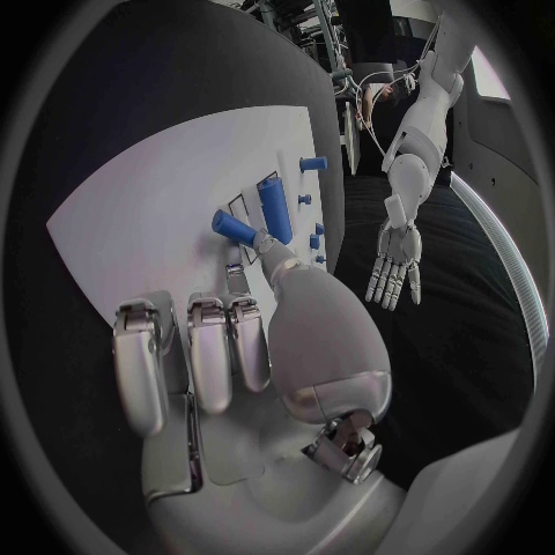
Let me know the depth of point (202, 168). Use meters.

Approx. 0.109 metres

How much further from the camera does point (353, 202) appear to be than point (313, 212) (meters)?

Approx. 1.279 metres

How do point (349, 199) and point (278, 131) compare, which is closer to the camera?

Point (278, 131)

Point (253, 109): how much farther than point (161, 250) (meters)?

Approx. 0.048 metres

Between point (161, 250) and point (278, 131), how far is it (meters)?

Approx. 0.191 metres

